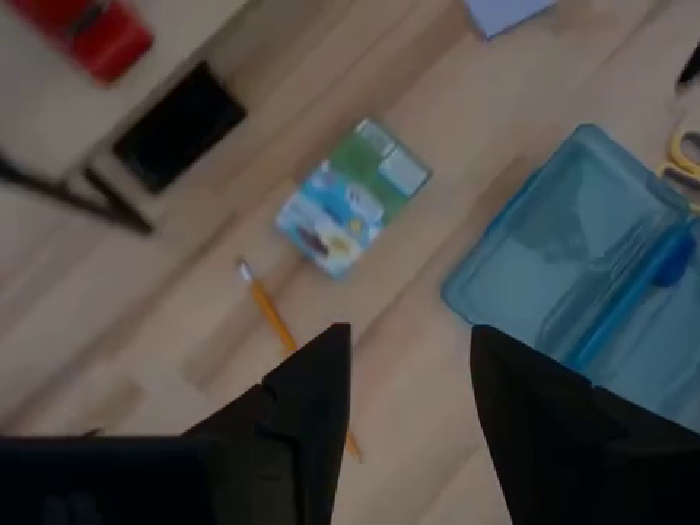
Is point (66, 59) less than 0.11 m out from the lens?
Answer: No
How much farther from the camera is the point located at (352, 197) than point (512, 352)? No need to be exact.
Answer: About 0.28 m
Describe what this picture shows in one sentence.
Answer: A dark two-fingered gripper hangs over a wooden surface scattered with a pencil, a small colourful box, a translucent blue container, yellow-handled scissors and a few other items.
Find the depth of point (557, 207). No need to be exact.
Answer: About 0.41 m
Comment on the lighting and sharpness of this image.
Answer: Dim and somewhat blurry.
